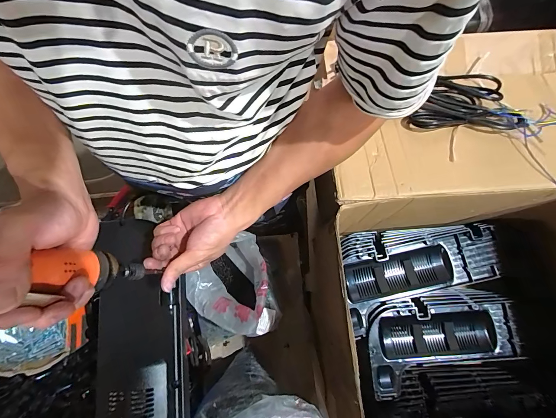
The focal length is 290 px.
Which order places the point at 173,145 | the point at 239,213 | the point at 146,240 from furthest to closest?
the point at 146,240 > the point at 239,213 > the point at 173,145

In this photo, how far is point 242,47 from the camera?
19.1 cm

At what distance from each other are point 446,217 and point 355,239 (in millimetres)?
204

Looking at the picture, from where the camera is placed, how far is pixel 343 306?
47.3cm

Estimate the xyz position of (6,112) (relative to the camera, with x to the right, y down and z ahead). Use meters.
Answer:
(-0.253, -0.090, 0.272)

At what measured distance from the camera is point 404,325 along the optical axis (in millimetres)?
648

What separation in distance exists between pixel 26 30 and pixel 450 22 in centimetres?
27.3

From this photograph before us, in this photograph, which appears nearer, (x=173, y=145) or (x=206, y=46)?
(x=206, y=46)

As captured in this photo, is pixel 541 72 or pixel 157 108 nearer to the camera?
pixel 157 108

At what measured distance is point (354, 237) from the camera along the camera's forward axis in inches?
28.43

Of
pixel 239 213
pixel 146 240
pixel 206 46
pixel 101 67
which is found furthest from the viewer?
pixel 146 240

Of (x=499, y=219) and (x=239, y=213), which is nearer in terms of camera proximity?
(x=239, y=213)

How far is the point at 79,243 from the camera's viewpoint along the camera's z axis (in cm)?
28.0

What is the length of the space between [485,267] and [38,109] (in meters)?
0.854

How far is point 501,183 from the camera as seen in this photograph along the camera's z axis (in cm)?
51.2

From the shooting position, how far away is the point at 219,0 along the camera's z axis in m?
0.159

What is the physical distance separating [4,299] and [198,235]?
20.1 centimetres

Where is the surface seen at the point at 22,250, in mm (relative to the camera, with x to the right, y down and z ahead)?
(-181, 29, 207)

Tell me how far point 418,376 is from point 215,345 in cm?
48.6

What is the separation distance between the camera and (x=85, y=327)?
0.572 metres

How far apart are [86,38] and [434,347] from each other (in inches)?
30.58

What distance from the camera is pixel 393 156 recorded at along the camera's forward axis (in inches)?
20.77

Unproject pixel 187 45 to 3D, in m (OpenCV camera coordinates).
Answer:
(-0.058, -0.104, 0.185)
